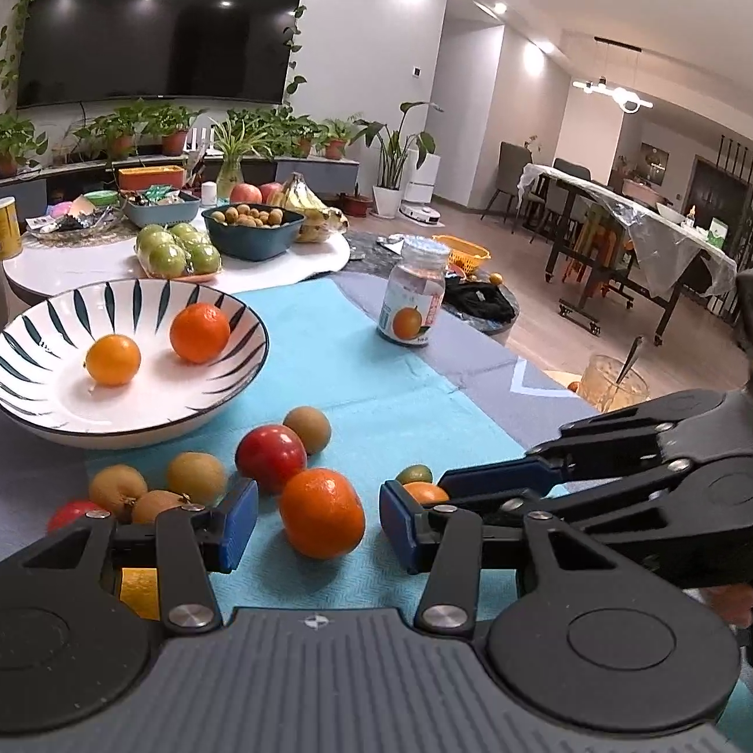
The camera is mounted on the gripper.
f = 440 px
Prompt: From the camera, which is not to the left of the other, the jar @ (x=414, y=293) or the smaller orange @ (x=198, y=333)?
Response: the jar

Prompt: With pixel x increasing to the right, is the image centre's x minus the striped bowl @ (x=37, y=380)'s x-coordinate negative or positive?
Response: positive

